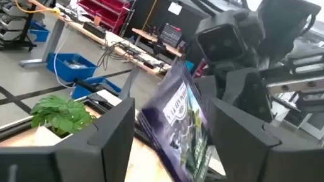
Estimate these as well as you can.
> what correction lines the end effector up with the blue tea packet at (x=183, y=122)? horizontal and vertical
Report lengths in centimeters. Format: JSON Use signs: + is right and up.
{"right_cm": 1.0, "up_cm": -2.5}
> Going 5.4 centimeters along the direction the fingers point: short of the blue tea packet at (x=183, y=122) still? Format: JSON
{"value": false}
